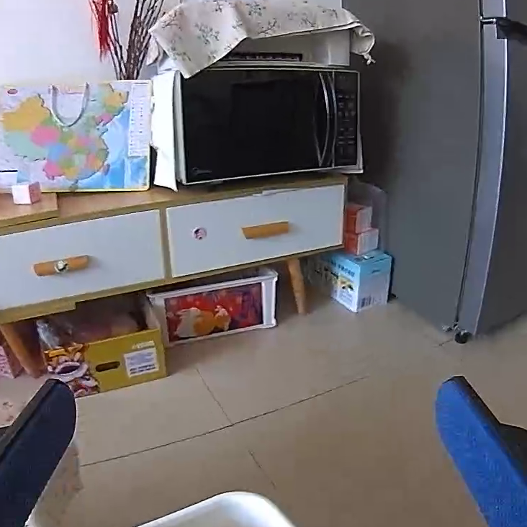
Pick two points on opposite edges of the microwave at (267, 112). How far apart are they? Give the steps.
Physical span ≈ 25.8 cm
Endpoints: (264, 61), (271, 176)
Span in the image = √((271 − 264)² + (176 − 61)²) = 115 px
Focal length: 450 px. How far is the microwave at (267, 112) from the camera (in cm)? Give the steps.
Depth = focal length × physical span / span in the image = 450 × 25.8 / 115 = 101.0 cm
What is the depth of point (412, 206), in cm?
115.2
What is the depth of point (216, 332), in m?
1.161
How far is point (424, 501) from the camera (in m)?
0.646
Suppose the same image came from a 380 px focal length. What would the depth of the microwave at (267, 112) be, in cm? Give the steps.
Depth = focal length × physical span / span in the image = 380 × 25.8 / 115 = 85.3 cm
